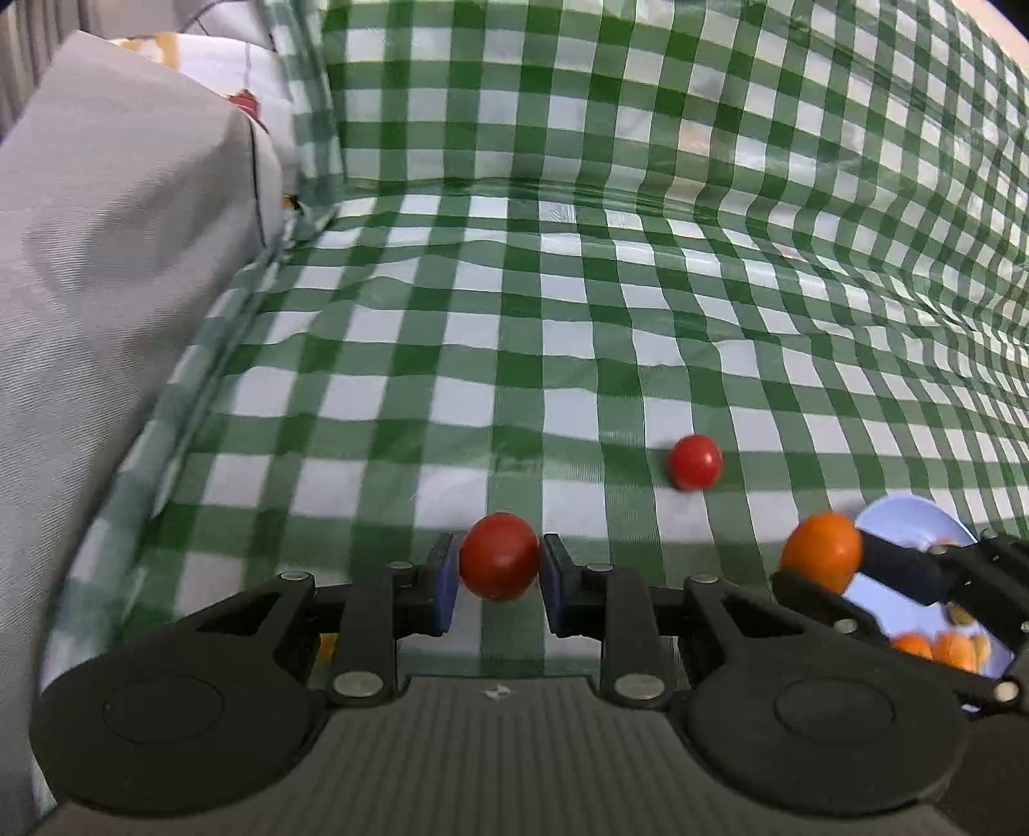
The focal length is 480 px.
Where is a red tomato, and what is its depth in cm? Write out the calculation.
Location: (500, 557)
Endpoints: (496, 601), (502, 512)
Size in the image = sqrt((502 - 496)^2 + (601 - 512)^2) = 89 px
Real size: about 2.9 cm
Depth = focal length * real size / size in the image = 480 * 2.9 / 89 = 15.6 cm
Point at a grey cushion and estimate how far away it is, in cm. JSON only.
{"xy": [116, 271], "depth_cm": 17.2}
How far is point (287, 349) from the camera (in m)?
0.272
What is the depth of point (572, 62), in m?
0.321
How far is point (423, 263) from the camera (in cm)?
33.7
